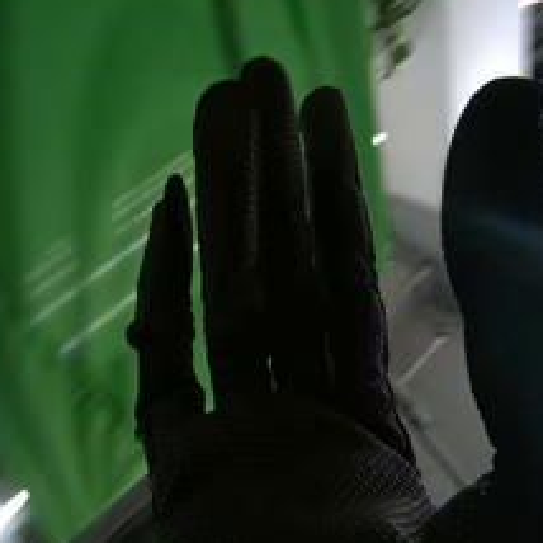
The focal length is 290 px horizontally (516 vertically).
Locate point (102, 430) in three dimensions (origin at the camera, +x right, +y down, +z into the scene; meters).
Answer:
(-0.718, 0.380, 1.226)

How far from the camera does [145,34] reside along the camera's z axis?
3.542ft

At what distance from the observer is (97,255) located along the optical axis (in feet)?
3.72

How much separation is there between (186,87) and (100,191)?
402 millimetres

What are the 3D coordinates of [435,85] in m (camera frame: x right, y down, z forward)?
(1.431, -0.918, 2.458)

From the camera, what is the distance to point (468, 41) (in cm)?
241.5

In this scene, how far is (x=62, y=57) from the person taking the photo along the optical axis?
1.01 m

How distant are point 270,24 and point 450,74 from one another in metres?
2.03

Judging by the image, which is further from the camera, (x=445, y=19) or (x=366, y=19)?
(x=445, y=19)

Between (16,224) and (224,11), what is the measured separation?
88.1cm

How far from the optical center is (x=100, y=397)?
120.5 centimetres

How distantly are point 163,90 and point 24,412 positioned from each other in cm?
88.2

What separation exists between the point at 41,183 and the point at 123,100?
32.8 cm

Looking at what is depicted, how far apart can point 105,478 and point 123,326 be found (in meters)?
0.40

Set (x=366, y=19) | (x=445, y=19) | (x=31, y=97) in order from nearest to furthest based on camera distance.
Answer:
1. (x=31, y=97)
2. (x=366, y=19)
3. (x=445, y=19)

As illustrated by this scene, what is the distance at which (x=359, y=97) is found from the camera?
4.615ft

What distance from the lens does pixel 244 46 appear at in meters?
1.20

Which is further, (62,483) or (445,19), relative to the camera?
(445,19)

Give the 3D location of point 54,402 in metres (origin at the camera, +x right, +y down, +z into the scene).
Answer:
(-0.862, 0.292, 1.146)

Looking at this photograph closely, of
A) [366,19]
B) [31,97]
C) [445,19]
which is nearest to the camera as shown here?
[31,97]

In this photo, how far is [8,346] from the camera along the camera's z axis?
1066mm

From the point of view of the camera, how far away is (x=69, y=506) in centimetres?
122.1
